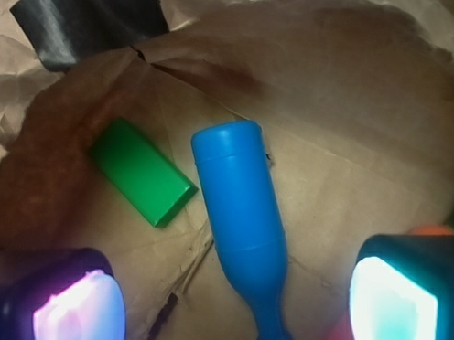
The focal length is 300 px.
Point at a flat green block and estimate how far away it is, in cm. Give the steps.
Location: (140, 169)
Edges: (101, 134), (179, 210)
Size in the image = sqrt((179 - 101)^2 + (210 - 134)^2) = 109 px
True size ≈ 6.3 cm
Depth = focal length * true size / size in the image = 300 * 6.3 / 109 = 17.3 cm
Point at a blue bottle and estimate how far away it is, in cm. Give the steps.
Location: (245, 234)
Edges: (216, 250), (284, 234)
Size in the image = sqrt((284 - 216)^2 + (250 - 234)^2) = 70 px
True size ≈ 3.2 cm
Depth = focal length * true size / size in the image = 300 * 3.2 / 70 = 13.7 cm
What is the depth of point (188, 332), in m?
0.158
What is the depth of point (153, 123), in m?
0.180
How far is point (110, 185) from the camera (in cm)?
17.8
